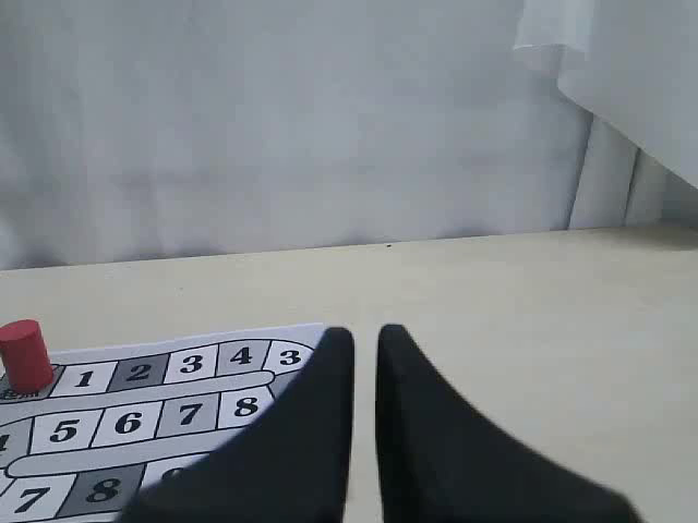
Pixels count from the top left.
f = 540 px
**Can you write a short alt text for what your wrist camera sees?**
A robot's dark gripper fingers reach over a pale table with a numbered game mat and a red cylinder at the left.

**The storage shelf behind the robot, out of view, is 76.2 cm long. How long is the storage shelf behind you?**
76.2 cm

**How far away does the spot at (97, 379) sit from the point where this was shot (centimetres)?**
48.2

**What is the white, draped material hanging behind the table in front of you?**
A curtain or cloth sheet

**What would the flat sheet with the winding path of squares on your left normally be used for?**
Playing a board game

